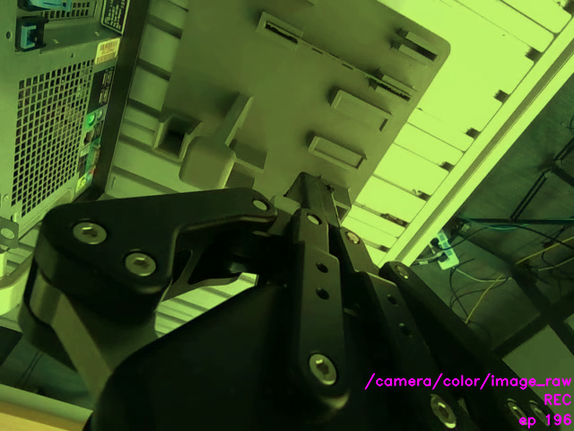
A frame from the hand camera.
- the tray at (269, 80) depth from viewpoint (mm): 323
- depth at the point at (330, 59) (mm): 311
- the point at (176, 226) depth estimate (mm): 90
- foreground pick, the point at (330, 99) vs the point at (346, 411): point at (346, 411)
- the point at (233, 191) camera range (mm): 117
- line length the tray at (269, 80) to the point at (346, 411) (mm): 302
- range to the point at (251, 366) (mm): 68
